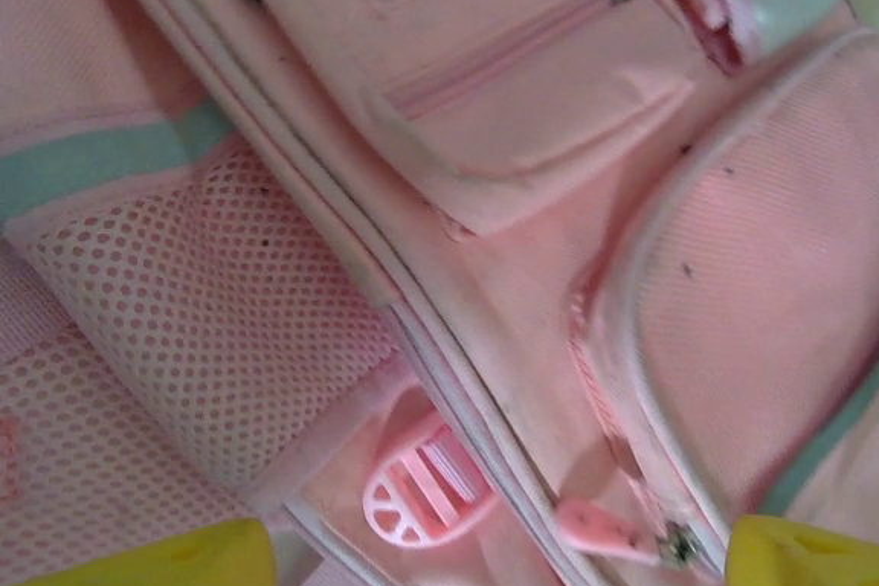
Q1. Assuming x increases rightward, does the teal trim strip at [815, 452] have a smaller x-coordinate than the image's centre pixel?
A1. No

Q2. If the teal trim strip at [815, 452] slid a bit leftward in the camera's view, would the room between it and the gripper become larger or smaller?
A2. Smaller

